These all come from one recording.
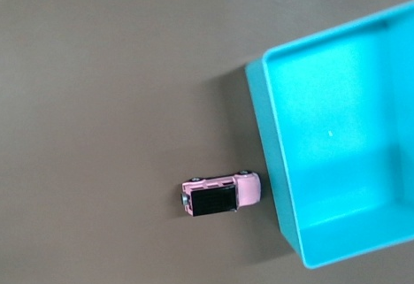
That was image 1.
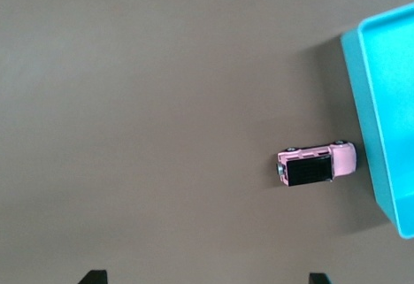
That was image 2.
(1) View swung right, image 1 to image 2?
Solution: No.
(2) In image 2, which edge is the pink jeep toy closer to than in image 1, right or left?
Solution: Right.
